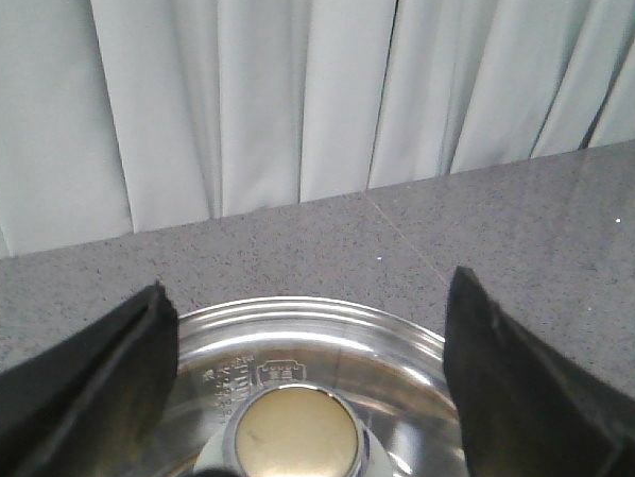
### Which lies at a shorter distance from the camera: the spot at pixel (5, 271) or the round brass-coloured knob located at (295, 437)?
the round brass-coloured knob located at (295, 437)

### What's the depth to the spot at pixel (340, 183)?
24.8 in

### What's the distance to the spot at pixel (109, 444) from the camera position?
3.3 in

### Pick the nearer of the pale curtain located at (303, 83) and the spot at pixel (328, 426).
the spot at pixel (328, 426)

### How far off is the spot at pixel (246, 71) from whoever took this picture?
19.4 in

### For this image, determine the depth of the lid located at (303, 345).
11.3 in

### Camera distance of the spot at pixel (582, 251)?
22.6 in

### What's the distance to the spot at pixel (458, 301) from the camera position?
4.2 in

